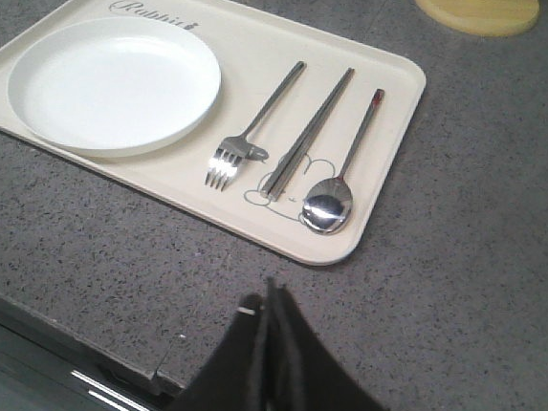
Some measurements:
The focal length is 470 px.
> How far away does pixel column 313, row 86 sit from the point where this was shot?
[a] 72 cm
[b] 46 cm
b
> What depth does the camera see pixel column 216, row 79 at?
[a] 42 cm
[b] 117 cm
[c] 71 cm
a
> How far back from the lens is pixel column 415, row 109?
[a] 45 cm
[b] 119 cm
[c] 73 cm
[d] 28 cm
a
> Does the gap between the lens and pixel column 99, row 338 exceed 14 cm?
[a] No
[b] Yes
b
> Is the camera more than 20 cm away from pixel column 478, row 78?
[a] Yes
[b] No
a
